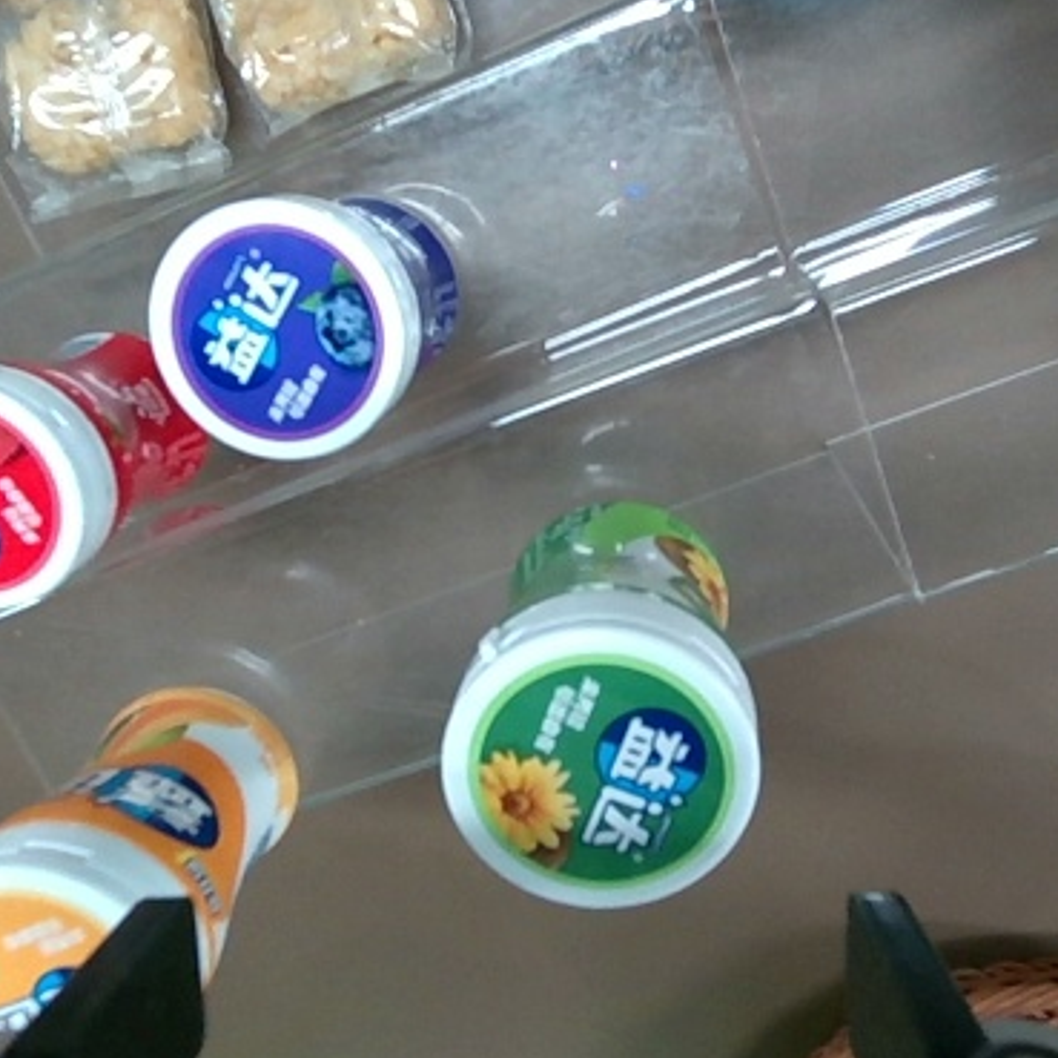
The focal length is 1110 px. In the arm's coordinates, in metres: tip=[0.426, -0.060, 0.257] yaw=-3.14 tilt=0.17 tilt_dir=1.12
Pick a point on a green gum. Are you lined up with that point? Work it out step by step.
Green gum: pixel (606, 729)
Where the gripper would land: (562, 779)
Offset right in the image ≈ 0.008 m
Offset up in the image ≈ 0.010 m
Image right, in the arm's axes = (cos(yaw), sin(yaw)) = (cos(-3.14), sin(-3.14)) = (-1.000, -0.002)
Image up, in the arm's axes = (-sin(yaw), cos(yaw)) = (0.002, -1.000)
Move = offset right × image right + offset up × image up = 0.008 × (-1.000, -0.002) + 0.010 × (0.002, -1.000) = (-0.008, -0.010) m
Goal = tip + move = (0.426, -0.060) + (-0.008, -0.010) = (0.418, -0.070) m
Length of the move = √((-0.008)² + (-0.010)²) = 0.013 m
Lined up (within 0.02 m)? 0.013 < 0.02, so yes
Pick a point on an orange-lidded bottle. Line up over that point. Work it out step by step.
Orange-lidded bottle: pixel (75, 901)
Where the gripper would land: (562, 779)
Offset right in the image ≈ -0.091 m
Offset up in the image ≈ -0.027 m
Image right, in the arm's axes = (cos(yaw), sin(yaw)) = (cos(-3.14), sin(-3.14)) = (-1.000, -0.002)
Image up, in the arm's axes = (-sin(yaw), cos(yaw)) = (0.002, -1.000)
Move = offset right × image right + offset up × image up = -0.091 × (-1.000, -0.002) + (-0.027) × (0.002, -1.000) = (0.091, 0.027) m
Goal = tip + move = (0.426, -0.060) + (0.091, 0.027) = (0.517, -0.033) m
Length of the move = √(0.091² + 0.027²) = 0.095 m
Already lined up (within 0.02 m)? 0.095 ≥ 0.02, so no
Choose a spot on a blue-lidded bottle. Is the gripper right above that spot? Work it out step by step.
Blue-lidded bottle: pixel (293, 319)
Where the gripper would land: (562, 779)
Offset right in the image ≈ -0.061 m
Offset up in the image ≈ 0.073 m
Image right, in the arm's axes = (cos(yaw), sin(yaw)) = (cos(-3.14), sin(-3.14)) = (-1.000, -0.002)
Image up, in the arm's axes = (-sin(yaw), cos(yaw)) = (0.002, -1.000)
Move = offset right × image right + offset up × image up = -0.061 × (-1.000, -0.002) + 0.073 × (0.002, -1.000) = (0.061, -0.073) m
Goal = tip + move = (0.426, -0.060) + (0.061, -0.073) = (0.487, -0.133) m
Length of the move = √(0.061² + (-0.073)²) = 0.095 m
Lined up (within 0.02 m)? 0.095 ≥ 0.02, so no
